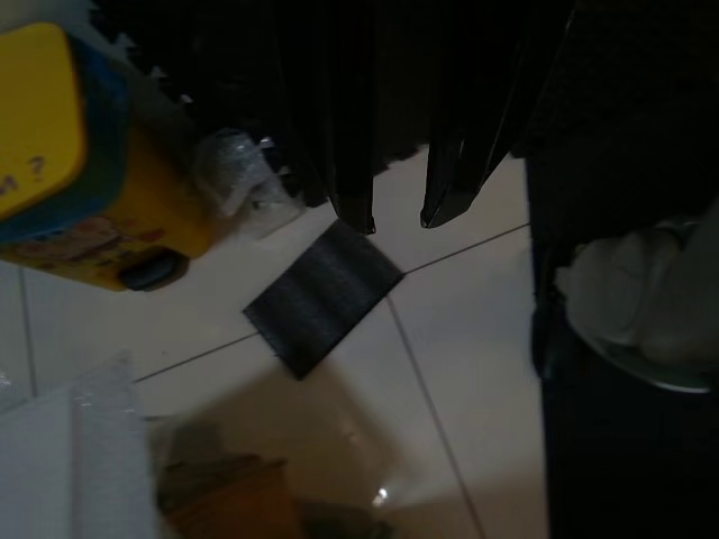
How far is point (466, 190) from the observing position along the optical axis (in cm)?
8.9

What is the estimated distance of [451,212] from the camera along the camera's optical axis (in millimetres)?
99

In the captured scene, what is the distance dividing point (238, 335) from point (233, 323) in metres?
0.021

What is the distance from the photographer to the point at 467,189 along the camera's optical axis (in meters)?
0.089

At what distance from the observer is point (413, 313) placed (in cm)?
69.9

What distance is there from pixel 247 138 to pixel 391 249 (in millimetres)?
276

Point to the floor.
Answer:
(449, 359)

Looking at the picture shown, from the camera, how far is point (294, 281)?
0.728 meters

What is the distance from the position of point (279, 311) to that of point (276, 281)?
4.9 centimetres

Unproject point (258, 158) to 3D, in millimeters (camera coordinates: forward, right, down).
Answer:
(677, -149, -156)

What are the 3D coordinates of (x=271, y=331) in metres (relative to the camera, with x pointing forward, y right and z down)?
(0.722, -0.140, 0.108)

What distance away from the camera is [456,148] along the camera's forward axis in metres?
0.079

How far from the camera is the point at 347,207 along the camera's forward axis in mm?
93

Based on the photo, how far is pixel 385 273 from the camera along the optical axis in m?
0.715

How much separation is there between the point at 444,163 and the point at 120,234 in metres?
0.603
